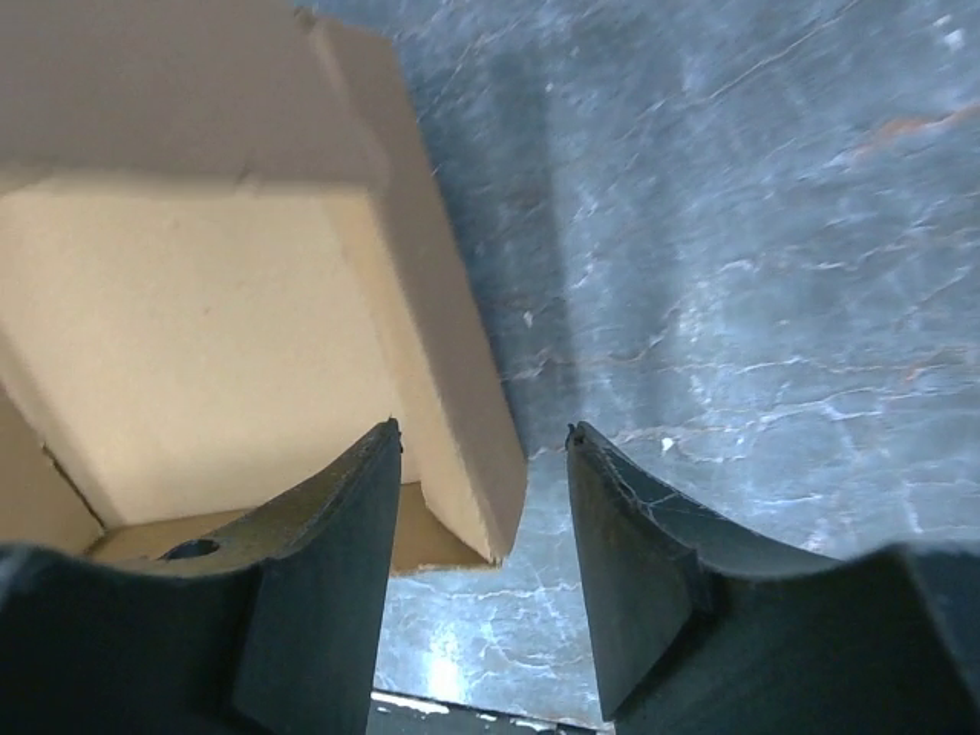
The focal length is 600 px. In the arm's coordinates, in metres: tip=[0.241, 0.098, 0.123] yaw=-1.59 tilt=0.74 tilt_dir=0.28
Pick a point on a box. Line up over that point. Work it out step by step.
Box: at (236, 290)
Where the gripper would land: (552, 360)
Error right in the picture: about -0.136 m
Error up in the picture: about 0.030 m
Picture right, in the arm's axes = (cos(yaw), sin(yaw)) = (cos(-1.59), sin(-1.59)) = (-0.019, -1.000)
Picture up, in the arm's axes = (-sin(yaw), cos(yaw)) = (1.000, -0.019)
Move = error right * picture right + error up * picture up = -0.136 * (-0.019, -1.000) + 0.030 * (1.000, -0.019) = (0.033, 0.135) m
Goal = tip + move = (0.241, 0.098) + (0.033, 0.135) = (0.274, 0.233) m
Length of the move = sqrt(0.033^2 + 0.135^2) = 0.139 m
Lined up before moving (within 0.02 m)? 0.139 >= 0.02, so no
